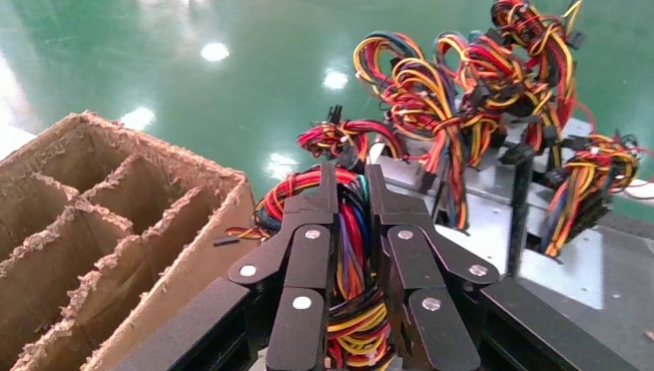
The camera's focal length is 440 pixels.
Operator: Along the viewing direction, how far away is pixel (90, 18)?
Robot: Estimated at 2.745 meters.
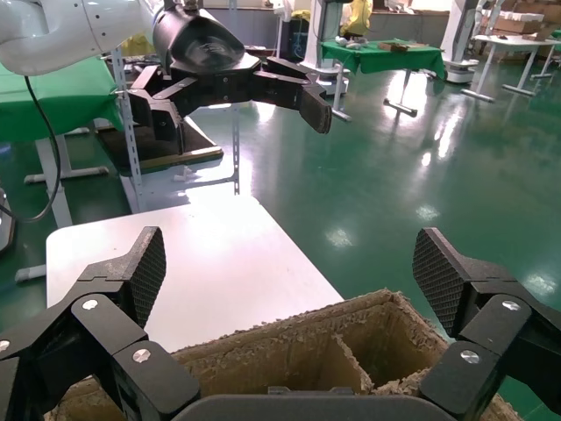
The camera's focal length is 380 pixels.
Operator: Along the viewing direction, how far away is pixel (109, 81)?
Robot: Estimated at 1.435 meters.
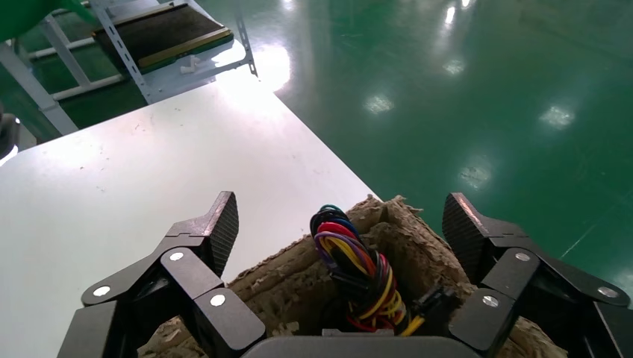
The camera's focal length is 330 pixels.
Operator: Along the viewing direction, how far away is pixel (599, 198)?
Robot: Estimated at 1.308 meters.
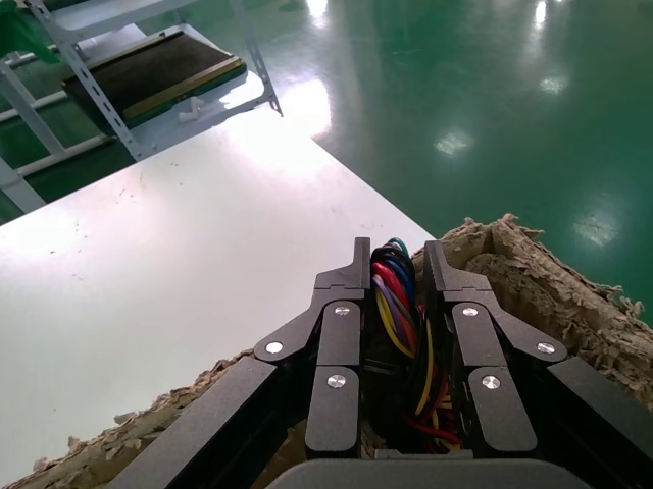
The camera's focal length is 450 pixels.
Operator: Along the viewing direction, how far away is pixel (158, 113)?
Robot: Estimated at 1.533 meters.
